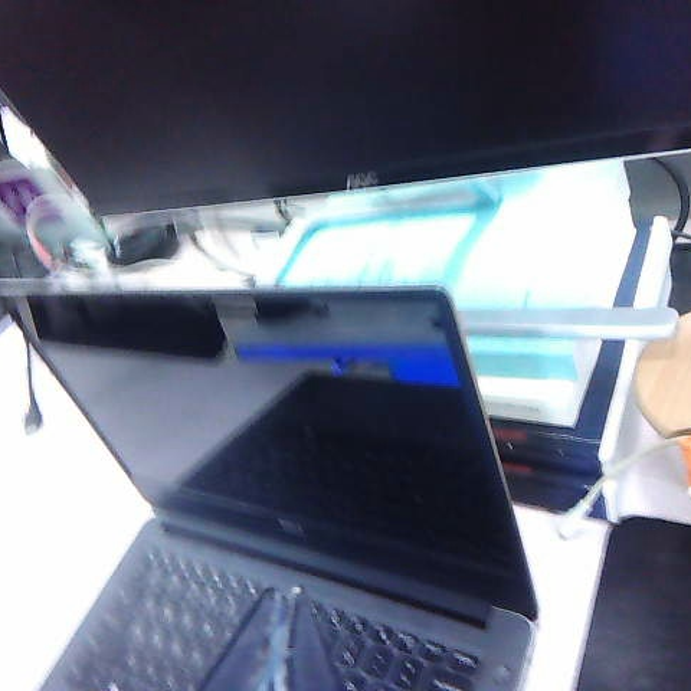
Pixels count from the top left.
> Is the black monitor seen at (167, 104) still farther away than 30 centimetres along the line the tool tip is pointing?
Yes
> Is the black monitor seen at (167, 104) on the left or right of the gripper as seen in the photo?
Left
